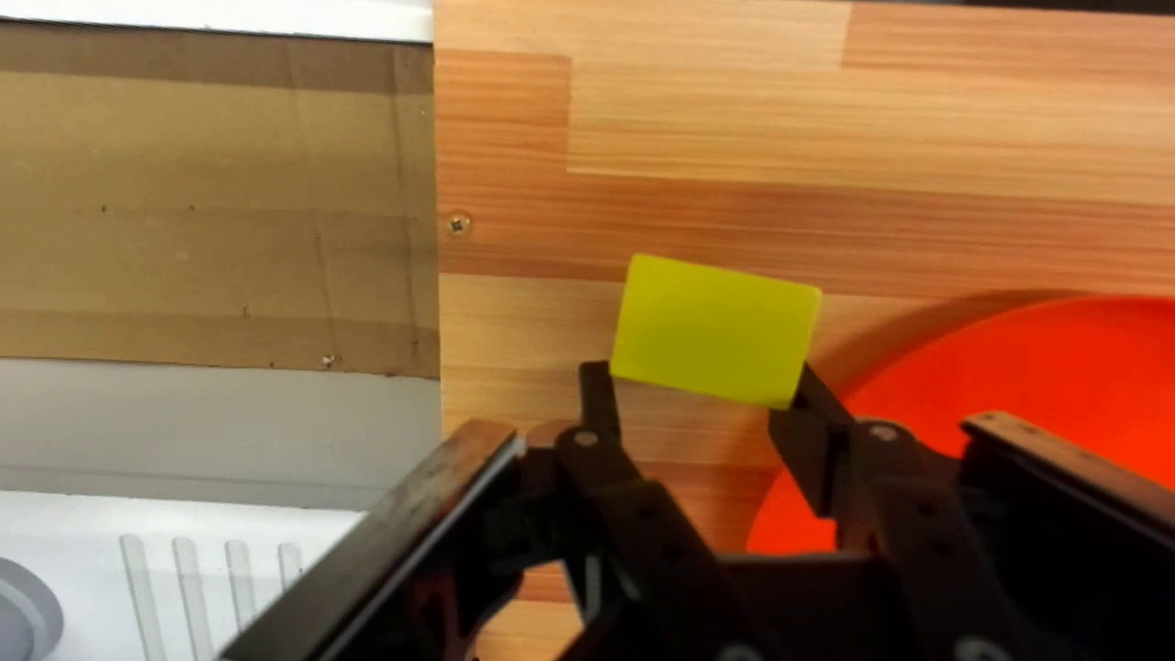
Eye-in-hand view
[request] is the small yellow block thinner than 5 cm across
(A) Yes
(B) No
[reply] (A)
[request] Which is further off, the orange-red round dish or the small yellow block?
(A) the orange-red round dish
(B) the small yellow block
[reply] (A)
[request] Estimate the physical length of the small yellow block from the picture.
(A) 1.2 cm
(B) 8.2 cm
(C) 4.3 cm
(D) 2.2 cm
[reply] (C)
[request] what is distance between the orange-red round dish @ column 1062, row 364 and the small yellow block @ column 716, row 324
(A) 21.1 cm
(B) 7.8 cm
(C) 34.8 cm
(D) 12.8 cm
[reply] (D)
